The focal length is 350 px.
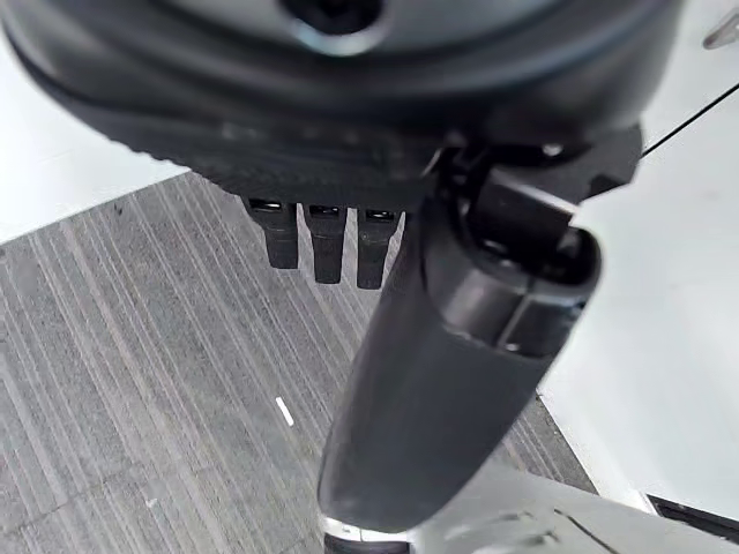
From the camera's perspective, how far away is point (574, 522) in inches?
5.23

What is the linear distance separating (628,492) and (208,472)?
30.92 inches

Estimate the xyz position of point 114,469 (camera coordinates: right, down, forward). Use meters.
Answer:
(-0.503, 0.334, 0.653)

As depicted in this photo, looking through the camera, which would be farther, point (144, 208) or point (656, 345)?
point (144, 208)

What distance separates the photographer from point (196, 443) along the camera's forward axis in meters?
0.68

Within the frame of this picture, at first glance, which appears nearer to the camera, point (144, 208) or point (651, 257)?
point (651, 257)

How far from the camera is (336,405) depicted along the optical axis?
728 millimetres

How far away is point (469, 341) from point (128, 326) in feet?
2.73

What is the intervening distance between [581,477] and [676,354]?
0.37m

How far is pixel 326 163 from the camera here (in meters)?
0.06

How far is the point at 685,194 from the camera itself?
31.3cm

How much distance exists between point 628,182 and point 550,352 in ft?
0.11

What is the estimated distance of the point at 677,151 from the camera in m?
0.30

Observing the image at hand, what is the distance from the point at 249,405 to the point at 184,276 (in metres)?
0.30

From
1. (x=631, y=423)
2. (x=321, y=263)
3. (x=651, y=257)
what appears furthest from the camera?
(x=631, y=423)

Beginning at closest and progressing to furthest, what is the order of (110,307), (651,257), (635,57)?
(635,57)
(651,257)
(110,307)

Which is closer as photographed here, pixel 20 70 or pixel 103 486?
pixel 20 70

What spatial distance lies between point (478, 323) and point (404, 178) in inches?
1.16

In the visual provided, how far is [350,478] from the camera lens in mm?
116

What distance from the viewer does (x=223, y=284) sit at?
74.3 centimetres

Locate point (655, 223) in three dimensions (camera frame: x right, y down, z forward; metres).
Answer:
(0.271, -0.067, 0.350)

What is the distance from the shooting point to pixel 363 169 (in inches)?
2.37

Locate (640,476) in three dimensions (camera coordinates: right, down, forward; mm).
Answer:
(422, 307, 576)
